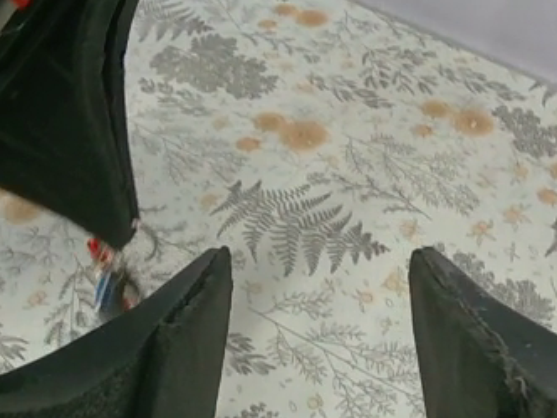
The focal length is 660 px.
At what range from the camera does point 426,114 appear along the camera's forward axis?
66.3cm

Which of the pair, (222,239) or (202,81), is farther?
(202,81)

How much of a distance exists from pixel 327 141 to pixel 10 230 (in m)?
0.297

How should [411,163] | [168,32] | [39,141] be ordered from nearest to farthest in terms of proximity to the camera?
[39,141] → [411,163] → [168,32]

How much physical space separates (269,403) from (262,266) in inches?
4.71

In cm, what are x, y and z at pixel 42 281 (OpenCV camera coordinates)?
(-18.8, 5.7, 54.3)

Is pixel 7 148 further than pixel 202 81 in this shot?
No

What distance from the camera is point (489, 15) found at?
0.723m

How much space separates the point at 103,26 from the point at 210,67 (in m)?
0.509

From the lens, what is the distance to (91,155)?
0.265 metres

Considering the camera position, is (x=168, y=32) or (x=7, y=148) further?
(x=168, y=32)

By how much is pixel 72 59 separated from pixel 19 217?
39.5 cm

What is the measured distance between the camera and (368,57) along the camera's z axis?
2.417 feet

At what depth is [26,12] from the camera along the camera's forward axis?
0.711 ft

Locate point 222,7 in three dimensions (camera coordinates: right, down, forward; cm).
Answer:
(-7.1, -25.5, 82.6)

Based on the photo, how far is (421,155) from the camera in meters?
0.621

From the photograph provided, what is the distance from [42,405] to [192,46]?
0.740 metres

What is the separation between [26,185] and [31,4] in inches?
3.41

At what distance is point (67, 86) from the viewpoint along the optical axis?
24.6cm

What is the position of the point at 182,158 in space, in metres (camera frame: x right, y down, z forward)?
(-0.091, -0.049, 0.636)

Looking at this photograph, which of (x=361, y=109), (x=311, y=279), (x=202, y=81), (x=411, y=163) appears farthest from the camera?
(x=202, y=81)

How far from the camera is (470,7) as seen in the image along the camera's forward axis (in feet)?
2.406

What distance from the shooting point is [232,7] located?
2.707 feet
